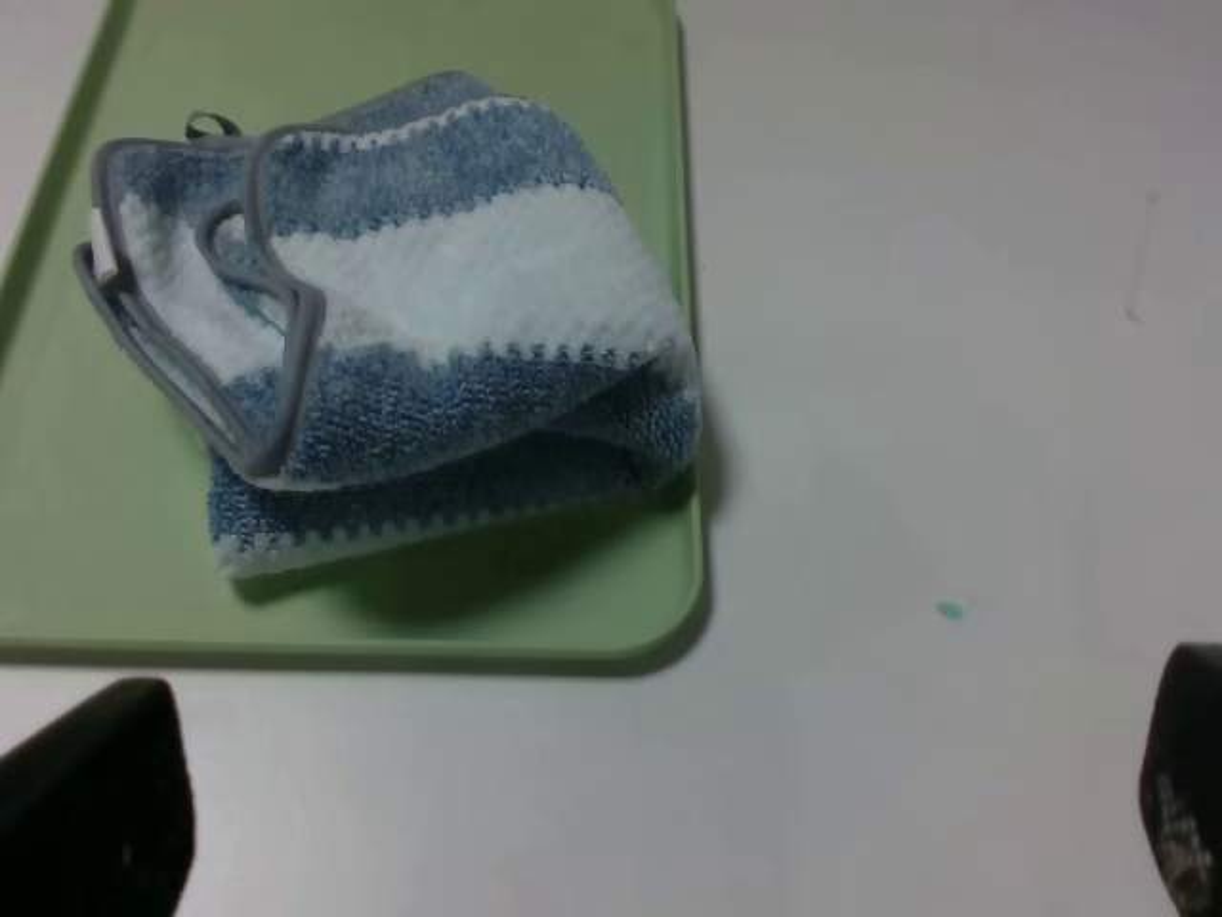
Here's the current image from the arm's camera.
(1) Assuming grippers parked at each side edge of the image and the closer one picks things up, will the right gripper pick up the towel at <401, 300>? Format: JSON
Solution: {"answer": "no"}
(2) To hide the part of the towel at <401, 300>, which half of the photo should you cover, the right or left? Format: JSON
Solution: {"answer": "left"}
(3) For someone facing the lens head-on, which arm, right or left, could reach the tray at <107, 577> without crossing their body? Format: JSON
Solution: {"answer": "right"}
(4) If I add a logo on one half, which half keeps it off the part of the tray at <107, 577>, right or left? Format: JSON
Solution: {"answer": "right"}
